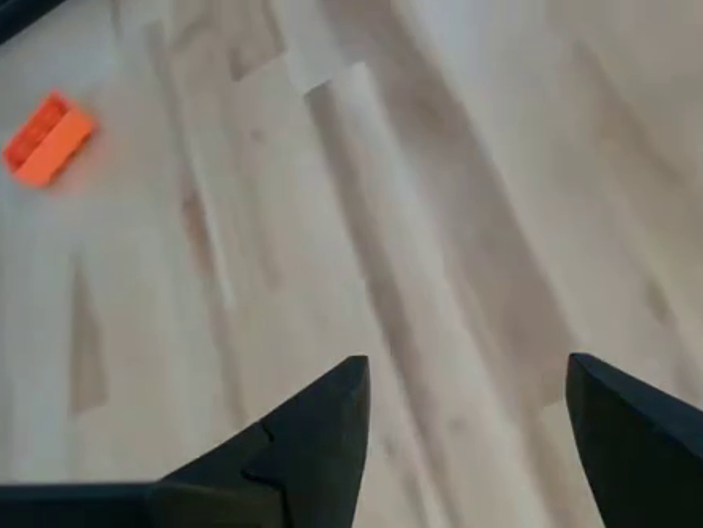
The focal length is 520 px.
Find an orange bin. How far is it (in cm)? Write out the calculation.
Position in the image: (56, 131)
Edges: (16, 178), (76, 107)
Size in pixels = sqrt((76 - 16)^2 + (178 - 107)^2) = 93 px
True size ≈ 6.6 cm
Distance = focal length * true size / size in pixels = 520 * 6.6 / 93 = 36.9 cm
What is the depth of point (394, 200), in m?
0.28
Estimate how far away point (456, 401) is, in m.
0.25
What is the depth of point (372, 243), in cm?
28.2
